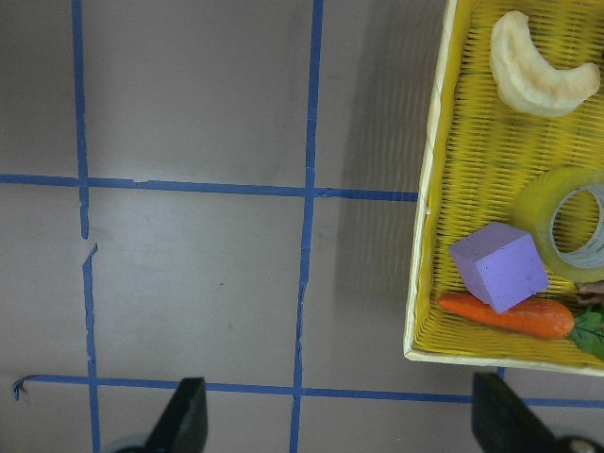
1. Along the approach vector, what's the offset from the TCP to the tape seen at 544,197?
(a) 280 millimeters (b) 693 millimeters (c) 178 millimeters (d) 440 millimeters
(a) 280 millimeters
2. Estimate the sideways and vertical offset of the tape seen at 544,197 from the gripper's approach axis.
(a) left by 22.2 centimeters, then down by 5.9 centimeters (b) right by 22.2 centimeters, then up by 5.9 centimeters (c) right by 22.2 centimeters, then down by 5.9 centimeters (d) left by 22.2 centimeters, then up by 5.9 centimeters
(b) right by 22.2 centimeters, then up by 5.9 centimeters
